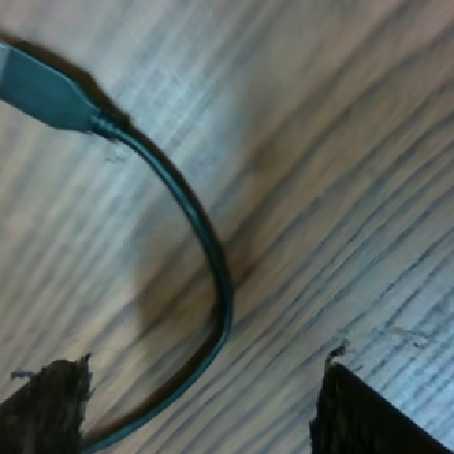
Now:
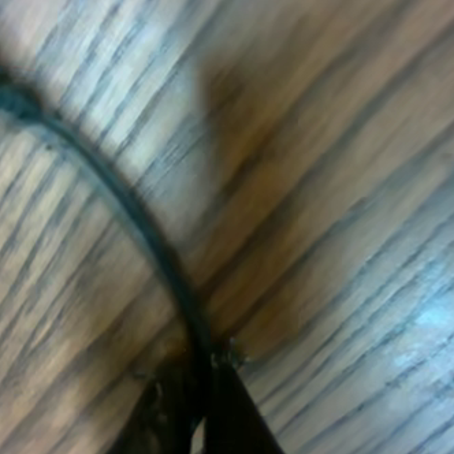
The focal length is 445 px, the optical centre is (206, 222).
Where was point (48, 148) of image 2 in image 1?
[110, 163]
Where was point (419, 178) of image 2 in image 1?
[353, 184]
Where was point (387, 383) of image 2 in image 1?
[340, 330]
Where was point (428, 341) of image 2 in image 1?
[366, 298]
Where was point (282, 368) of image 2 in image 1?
[266, 319]
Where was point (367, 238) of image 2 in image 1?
[321, 225]
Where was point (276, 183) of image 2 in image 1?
[261, 187]
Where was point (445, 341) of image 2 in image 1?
[377, 298]
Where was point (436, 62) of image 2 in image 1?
[360, 111]
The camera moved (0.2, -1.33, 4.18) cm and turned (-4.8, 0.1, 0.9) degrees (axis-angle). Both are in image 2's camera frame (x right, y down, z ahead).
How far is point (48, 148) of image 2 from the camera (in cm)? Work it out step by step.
Match in image 1: (110, 163)
Lens distortion: small
Corrected for the turn = (110, 163) rotated by (4.8, -0.1, -0.9) degrees = (107, 126)
Parallax in x = 107 - 48 = 59 px
Pixels from centre = 107 - 206 = -99 px
Depth = (focal length * move right - pixels from centre * move ahead) / parallax = (445 * 0.2 - (-99) * 4.18) / 59 = (89 - (-413.82)) / 59 = 502.82 / 59 = 8.5 cm
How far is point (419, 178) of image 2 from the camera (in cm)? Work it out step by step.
Match in image 1: (353, 184)
Lens distortion: small
Corrected for the turn = (353, 184) rotated by (4.8, -0.1, -0.9) degrees = (353, 144)
Parallax in x = 353 - 419 = -66 px
Pixels from centre = 353 - 206 = 147 px
Depth = (focal length * move right - pixels from centre * move ahead) / parallax = (445 * 0.2 - 147 * 4.18) / (-66) = (89 - 614.46) / (-66) = -525.46 / (-66) = 8.0 cm
